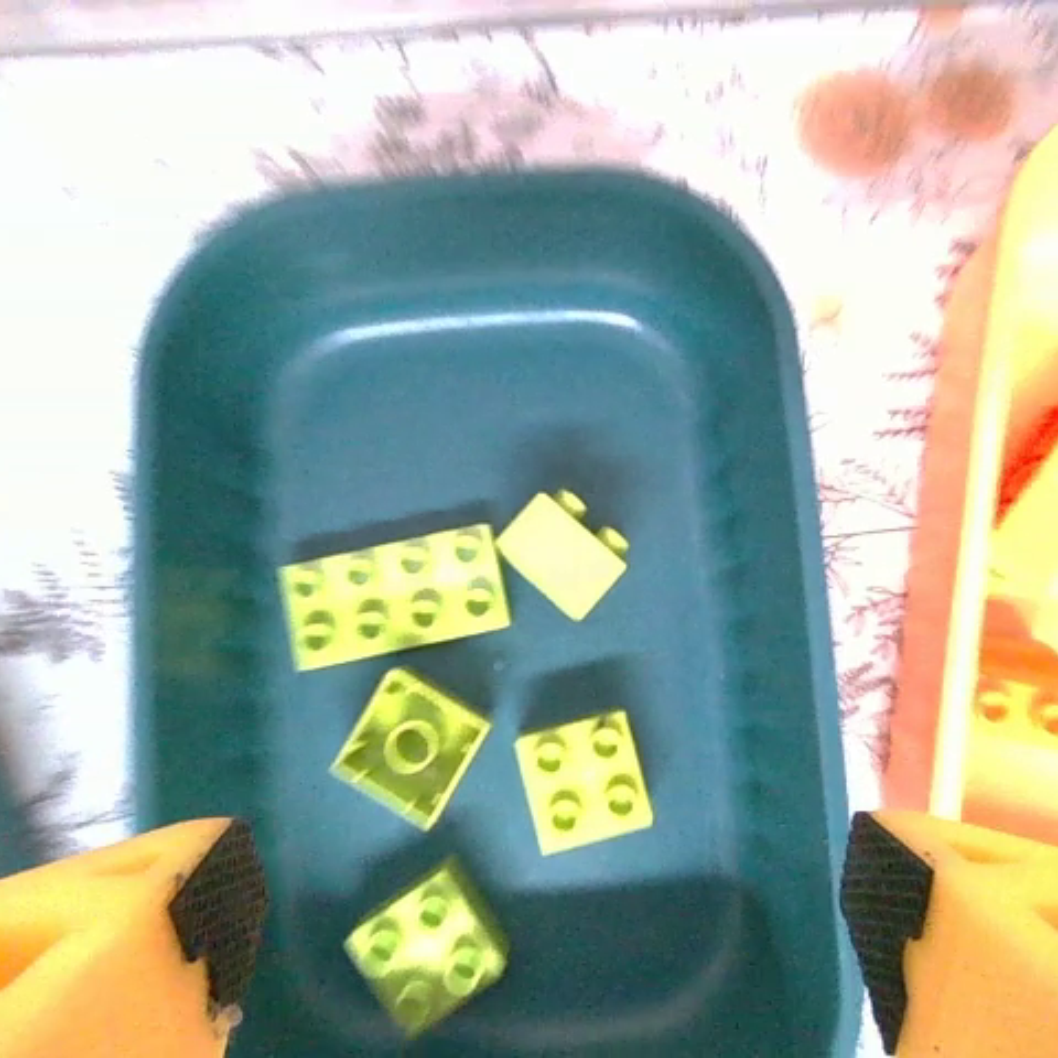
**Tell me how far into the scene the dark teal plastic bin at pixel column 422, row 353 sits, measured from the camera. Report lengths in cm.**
about 27.1 centimeters

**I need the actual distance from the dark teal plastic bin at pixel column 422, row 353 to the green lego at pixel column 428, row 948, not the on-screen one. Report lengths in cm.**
about 17.3 centimeters

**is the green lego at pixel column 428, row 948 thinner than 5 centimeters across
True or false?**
true

